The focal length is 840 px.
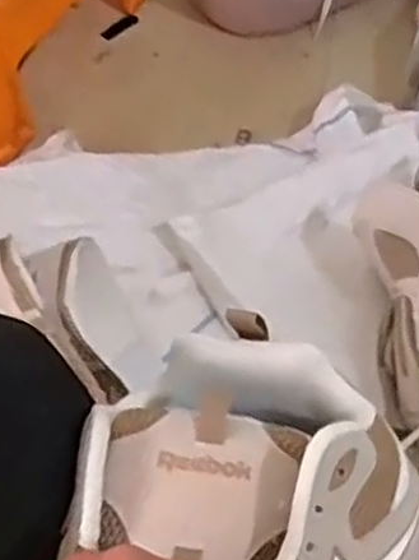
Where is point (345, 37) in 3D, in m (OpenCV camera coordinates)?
(0.178, -0.316, 1.080)

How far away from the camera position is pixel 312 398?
374 millimetres

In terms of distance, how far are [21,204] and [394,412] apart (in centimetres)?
39.3

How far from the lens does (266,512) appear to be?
32.5 centimetres

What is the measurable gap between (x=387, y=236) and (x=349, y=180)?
114 millimetres

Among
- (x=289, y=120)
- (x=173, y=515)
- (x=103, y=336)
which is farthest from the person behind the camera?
(x=289, y=120)

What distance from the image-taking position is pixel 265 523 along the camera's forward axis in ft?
1.061

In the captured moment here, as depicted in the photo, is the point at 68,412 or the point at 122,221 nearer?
the point at 68,412

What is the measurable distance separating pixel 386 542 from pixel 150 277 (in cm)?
47.3

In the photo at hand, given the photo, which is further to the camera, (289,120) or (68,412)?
(289,120)

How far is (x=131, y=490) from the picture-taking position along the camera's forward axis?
33.2cm

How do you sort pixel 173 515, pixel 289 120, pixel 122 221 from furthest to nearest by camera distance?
1. pixel 289 120
2. pixel 122 221
3. pixel 173 515

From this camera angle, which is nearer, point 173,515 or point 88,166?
point 173,515

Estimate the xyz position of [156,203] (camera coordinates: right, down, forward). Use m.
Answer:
(-0.053, -0.076, 0.832)

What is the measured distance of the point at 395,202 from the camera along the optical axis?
0.705 m

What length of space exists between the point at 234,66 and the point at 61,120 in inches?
9.28

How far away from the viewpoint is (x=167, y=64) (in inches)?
41.88

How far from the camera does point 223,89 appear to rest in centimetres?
105.1

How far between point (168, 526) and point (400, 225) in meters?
0.442

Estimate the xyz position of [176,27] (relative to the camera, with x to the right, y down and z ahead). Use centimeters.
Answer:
(-4.3, -32.9, 109.2)

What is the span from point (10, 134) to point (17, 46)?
10.6cm

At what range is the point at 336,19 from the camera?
1.094 meters

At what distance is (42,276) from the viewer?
23.95 inches
